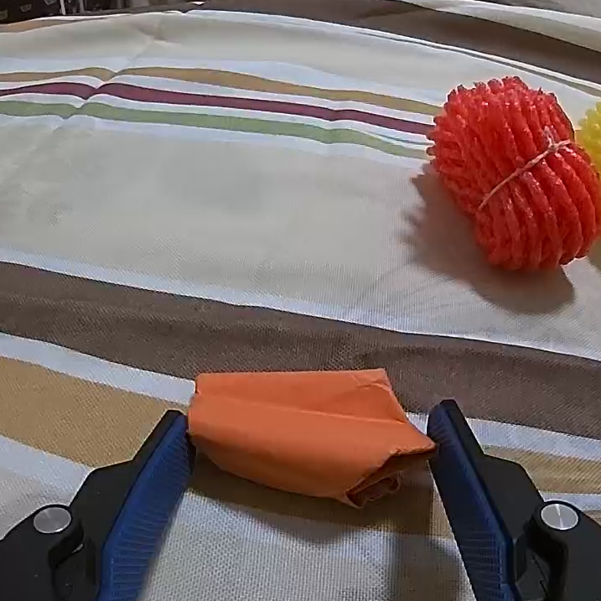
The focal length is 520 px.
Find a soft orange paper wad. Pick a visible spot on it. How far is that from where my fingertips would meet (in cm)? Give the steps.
Where the fingertips would meet: pixel (303, 424), depth ≈ 13.1 cm
Soft orange paper wad: pixel (303, 427), depth ≈ 11.2 cm
Forward = object depth - fingertip depth = 11.2 - 13.1 = -1.9 cm
Right of the fingertips ≈ 0.0 cm
Down from the fingertips ≈ -0.4 cm
Straight-line distance = sqrt(forward^2 + right^2 + down^2) = sqrt((-1.9)^2 + 0.0^2 + (-0.4)^2) = 1.9 cm
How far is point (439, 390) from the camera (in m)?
0.141
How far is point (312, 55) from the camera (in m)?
0.277
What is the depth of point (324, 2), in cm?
32.4
